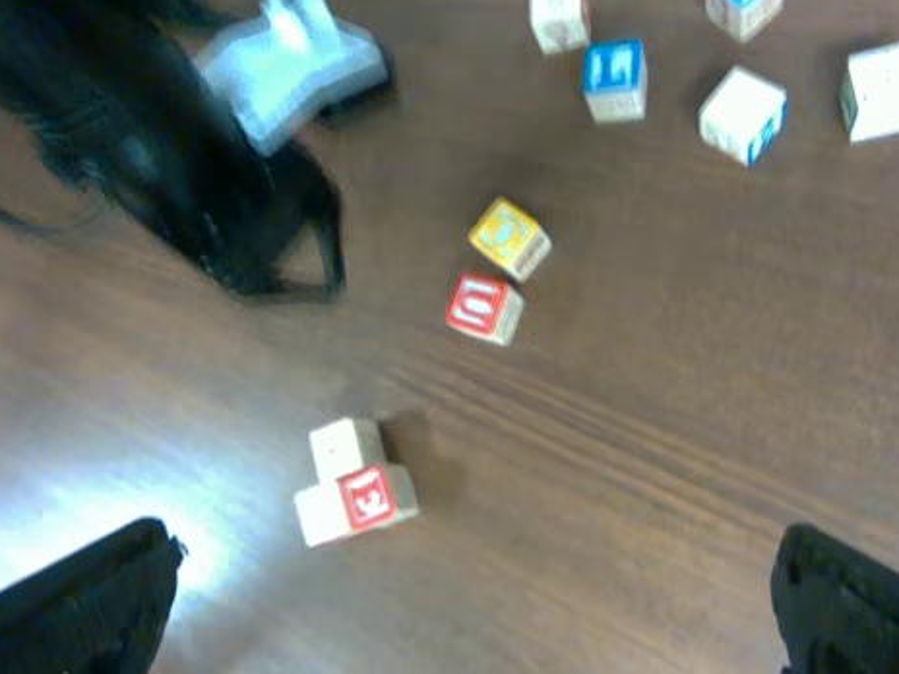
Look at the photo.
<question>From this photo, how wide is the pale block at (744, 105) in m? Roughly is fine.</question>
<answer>About 0.04 meters</answer>
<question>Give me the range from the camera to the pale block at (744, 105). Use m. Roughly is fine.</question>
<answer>About 0.32 meters</answer>
